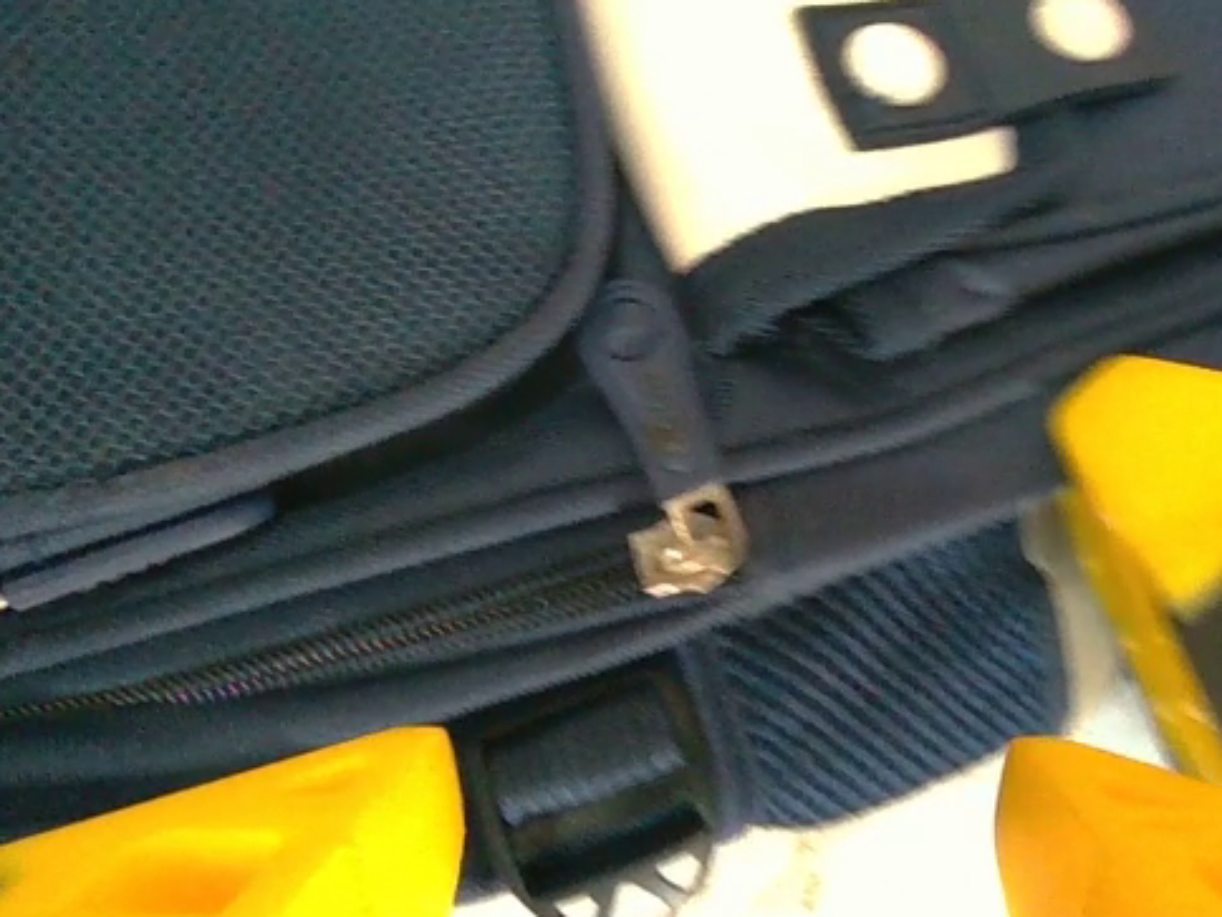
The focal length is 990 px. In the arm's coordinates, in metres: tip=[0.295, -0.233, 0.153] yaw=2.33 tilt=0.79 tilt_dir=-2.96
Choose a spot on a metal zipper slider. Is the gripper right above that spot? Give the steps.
Metal zipper slider: pixel (634, 339)
Going straight down, the gripper lands at: (553, 722)
Offset right in the picture: about 0.002 m
Offset up in the picture: about 0.050 m
Picture right, in the arm's axes = (cos(yaw), sin(yaw)) = (cos(2.33), sin(2.33)) = (-0.688, 0.725)
Picture up, in the arm's axes = (-sin(yaw), cos(yaw)) = (-0.725, -0.688)
Move = offset right * picture right + offset up * picture up = 0.002 * (-0.688, 0.725) + 0.050 * (-0.725, -0.688) = (-0.038, -0.033) m
Goal = tip + move = (0.295, -0.233) + (-0.038, -0.033) = (0.257, -0.266) m
Distance to move = sqrt((-0.038)^2 + (-0.033)^2) = 0.050 m
Lined up (within 0.02 m)? 0.050 >= 0.02, so no
